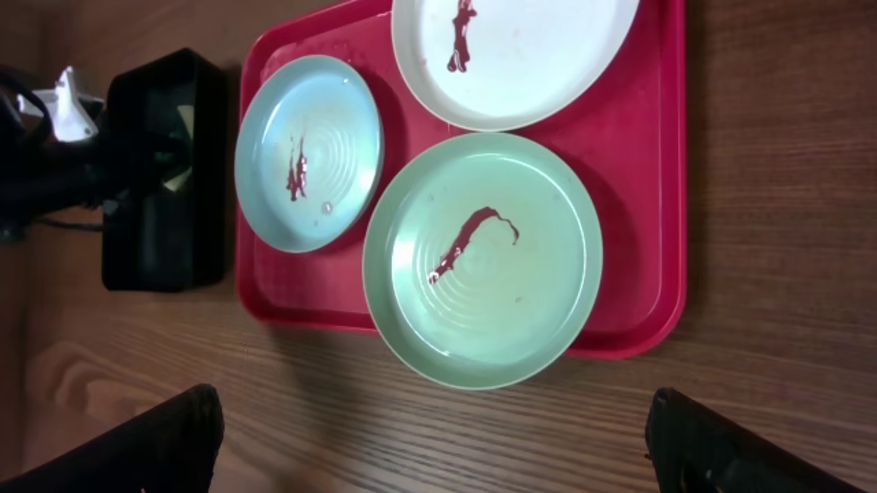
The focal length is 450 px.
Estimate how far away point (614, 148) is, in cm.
30.2
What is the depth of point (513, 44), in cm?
33.1
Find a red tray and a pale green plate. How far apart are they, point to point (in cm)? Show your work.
Red tray: at (617, 134), depth ~ 30.1 cm
Pale green plate: at (480, 326), depth ~ 32.9 cm
Offset in the image plane ~ 16.2 cm
Depth offset = 32.9 - 30.1 = 2.8 cm
Straight-line distance = sqrt(offset in the image plane**2 + depth offset**2) = sqrt(16.2**2 + 2.8**2) = 16.4 cm
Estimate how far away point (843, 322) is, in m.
0.24
